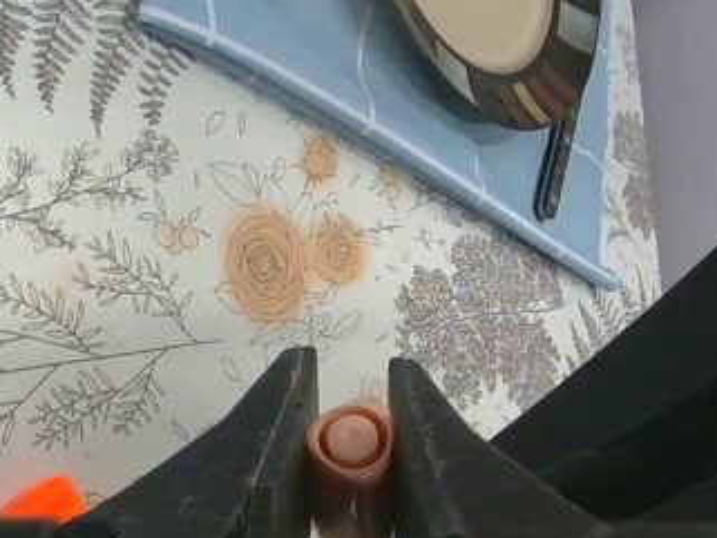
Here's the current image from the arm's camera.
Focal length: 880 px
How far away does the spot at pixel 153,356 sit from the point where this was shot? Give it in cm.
29.2 cm.
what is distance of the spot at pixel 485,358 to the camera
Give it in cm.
43.9 cm.
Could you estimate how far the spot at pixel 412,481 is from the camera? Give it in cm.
9.7 cm.
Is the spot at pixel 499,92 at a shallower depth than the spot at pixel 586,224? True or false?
True.
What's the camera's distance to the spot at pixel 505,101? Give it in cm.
43.5 cm.
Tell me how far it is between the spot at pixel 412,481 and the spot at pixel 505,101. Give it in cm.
36.1 cm.
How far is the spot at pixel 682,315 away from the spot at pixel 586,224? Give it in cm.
37.3 cm.
